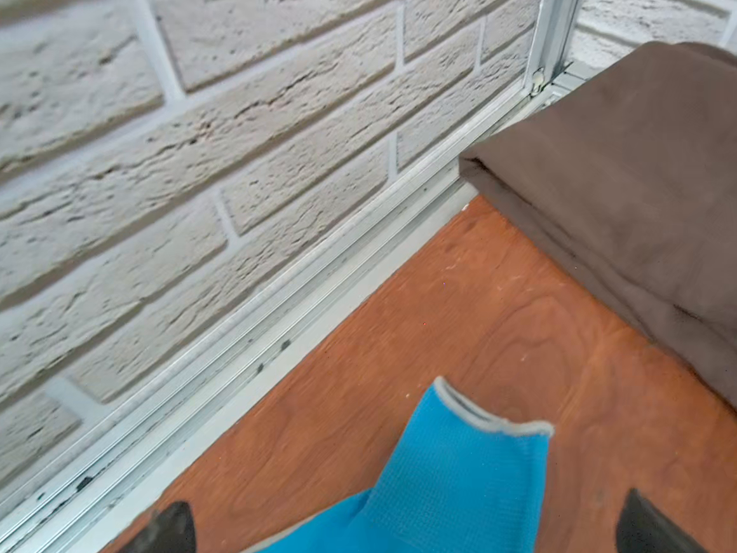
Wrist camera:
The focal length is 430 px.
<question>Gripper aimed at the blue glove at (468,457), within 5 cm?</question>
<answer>No.</answer>
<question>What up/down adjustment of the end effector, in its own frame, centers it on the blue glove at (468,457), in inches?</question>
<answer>Down: 3.0 in.</answer>
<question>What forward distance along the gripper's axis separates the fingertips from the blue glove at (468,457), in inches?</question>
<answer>3.0 in.</answer>
